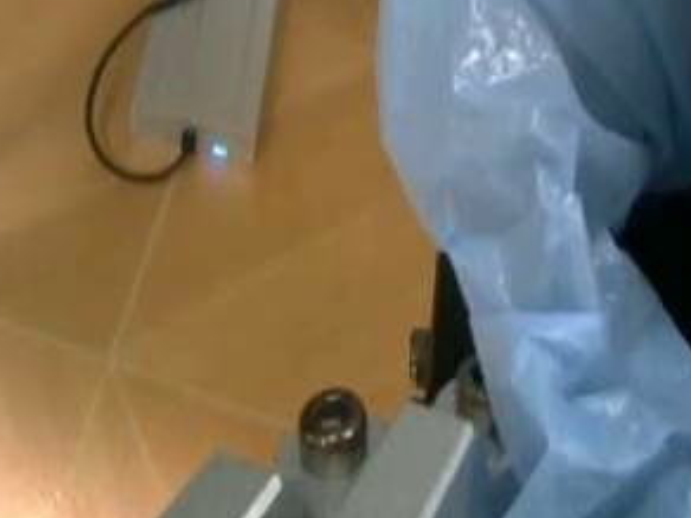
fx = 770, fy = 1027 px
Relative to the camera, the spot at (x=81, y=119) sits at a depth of 89.6 cm.
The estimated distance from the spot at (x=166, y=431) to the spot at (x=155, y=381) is 4.1 cm.
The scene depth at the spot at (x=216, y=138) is 89.0 cm.
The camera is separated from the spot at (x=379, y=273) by 90.1 cm.
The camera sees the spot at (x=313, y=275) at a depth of 88.6 cm.
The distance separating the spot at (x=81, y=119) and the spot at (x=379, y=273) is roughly 34.9 cm.
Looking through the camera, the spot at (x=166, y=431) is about 80.5 cm away.
